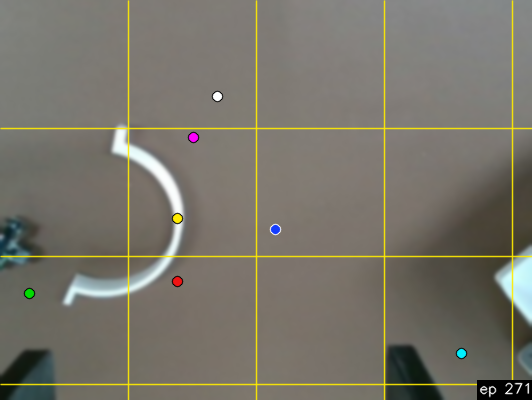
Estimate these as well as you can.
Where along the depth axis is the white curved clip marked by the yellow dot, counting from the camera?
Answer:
~22.9 inches
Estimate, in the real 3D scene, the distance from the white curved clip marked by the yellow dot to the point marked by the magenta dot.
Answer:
~3.4 inches
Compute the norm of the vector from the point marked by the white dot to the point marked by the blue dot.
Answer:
~6.0 inches
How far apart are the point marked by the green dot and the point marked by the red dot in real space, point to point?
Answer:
~6.2 inches
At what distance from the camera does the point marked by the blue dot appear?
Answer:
~23.8 inches
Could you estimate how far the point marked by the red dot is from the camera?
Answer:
~24.1 inches
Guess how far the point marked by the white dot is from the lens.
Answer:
~22.1 inches
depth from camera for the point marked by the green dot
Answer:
~23.8 inches
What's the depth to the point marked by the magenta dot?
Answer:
~22.5 inches
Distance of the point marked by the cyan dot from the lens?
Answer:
~26.0 inches
